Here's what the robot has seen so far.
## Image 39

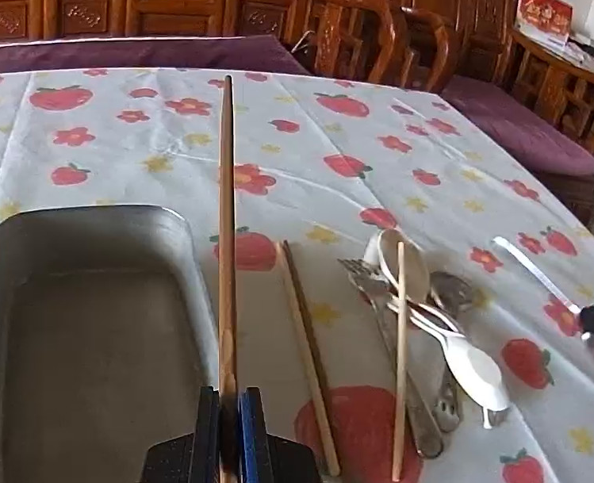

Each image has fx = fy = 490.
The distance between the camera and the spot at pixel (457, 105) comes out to 111 centimetres.
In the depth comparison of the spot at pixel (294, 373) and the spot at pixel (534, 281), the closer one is the spot at pixel (294, 373).
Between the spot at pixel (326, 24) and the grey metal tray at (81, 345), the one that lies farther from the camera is the spot at pixel (326, 24).
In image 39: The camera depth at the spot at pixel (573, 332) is 39 centimetres.
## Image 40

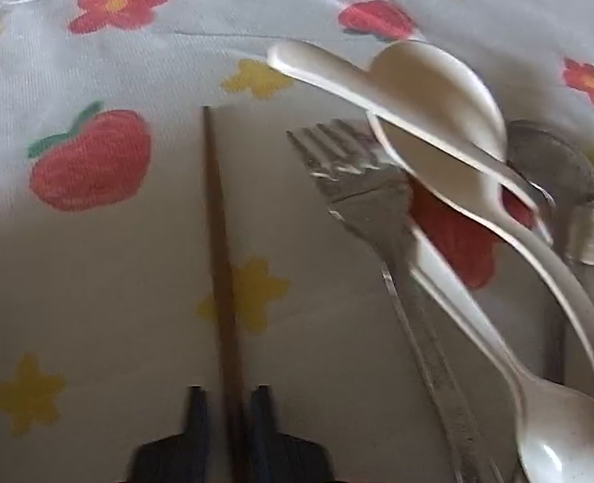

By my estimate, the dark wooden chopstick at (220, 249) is 15 centimetres from the camera.
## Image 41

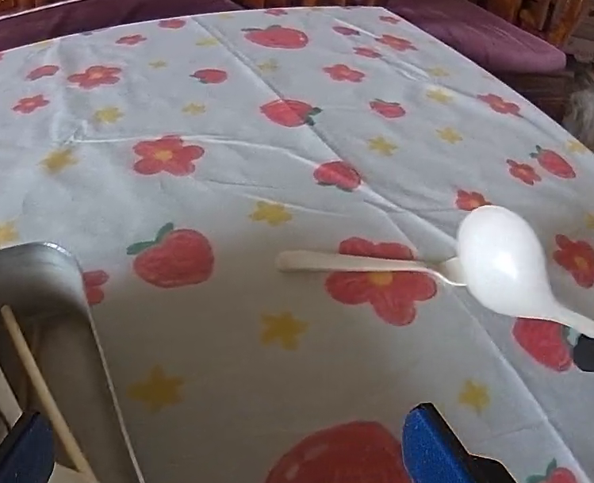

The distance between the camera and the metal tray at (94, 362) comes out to 22 centimetres.
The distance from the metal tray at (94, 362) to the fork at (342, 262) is 16 centimetres.
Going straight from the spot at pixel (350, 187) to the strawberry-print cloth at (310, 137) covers 7 centimetres.
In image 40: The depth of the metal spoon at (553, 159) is 17 centimetres.
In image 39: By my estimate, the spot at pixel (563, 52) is 158 centimetres from the camera.
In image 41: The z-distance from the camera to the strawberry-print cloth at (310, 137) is 40 centimetres.
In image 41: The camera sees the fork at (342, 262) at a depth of 30 centimetres.
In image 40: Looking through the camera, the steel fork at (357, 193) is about 14 centimetres away.
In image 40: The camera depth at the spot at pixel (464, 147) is 15 centimetres.
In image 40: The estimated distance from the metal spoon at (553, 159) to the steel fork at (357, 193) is 9 centimetres.
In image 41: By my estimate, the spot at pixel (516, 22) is 123 centimetres from the camera.
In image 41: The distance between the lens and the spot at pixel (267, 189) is 34 centimetres.
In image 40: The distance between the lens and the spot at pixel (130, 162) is 17 centimetres.
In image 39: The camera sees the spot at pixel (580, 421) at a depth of 31 centimetres.
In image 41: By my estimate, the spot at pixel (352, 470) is 21 centimetres from the camera.
